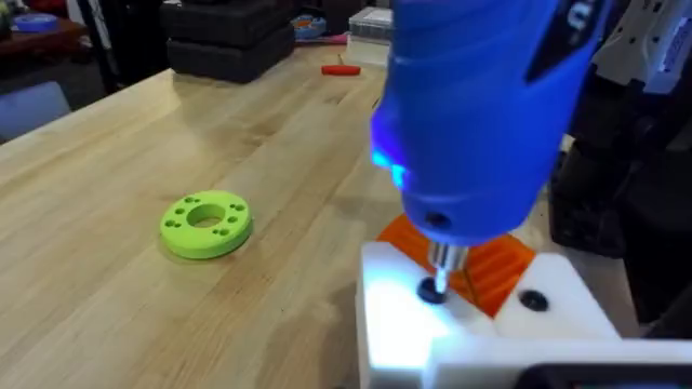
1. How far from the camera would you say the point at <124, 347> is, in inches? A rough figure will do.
~12in
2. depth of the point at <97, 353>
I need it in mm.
~301mm
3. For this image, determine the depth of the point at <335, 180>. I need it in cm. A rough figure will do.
~50cm
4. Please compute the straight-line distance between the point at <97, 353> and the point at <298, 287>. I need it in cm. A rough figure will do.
~16cm
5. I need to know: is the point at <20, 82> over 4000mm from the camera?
no
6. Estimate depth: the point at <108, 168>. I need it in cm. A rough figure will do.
~50cm
